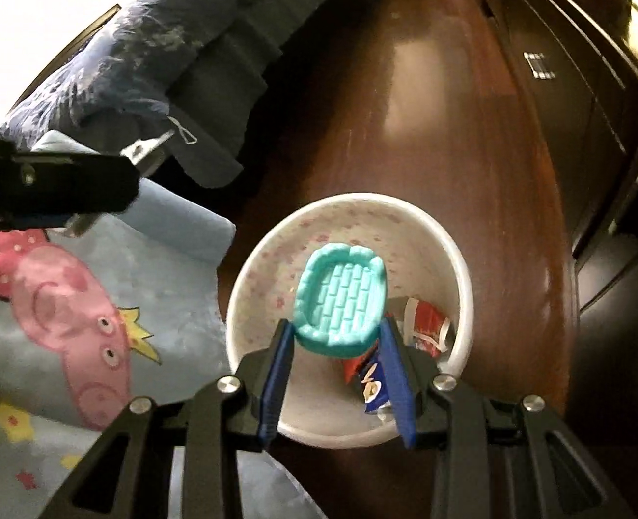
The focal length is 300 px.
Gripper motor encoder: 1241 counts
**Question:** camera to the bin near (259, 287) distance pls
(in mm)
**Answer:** 311

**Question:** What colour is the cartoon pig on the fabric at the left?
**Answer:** Pink

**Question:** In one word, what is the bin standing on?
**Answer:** Floor

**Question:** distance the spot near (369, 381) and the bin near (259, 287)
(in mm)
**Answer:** 181

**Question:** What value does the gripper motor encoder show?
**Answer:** 1241 counts

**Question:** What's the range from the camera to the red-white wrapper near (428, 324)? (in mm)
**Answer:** 393

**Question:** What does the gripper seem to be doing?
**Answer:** Putting an object into a bin

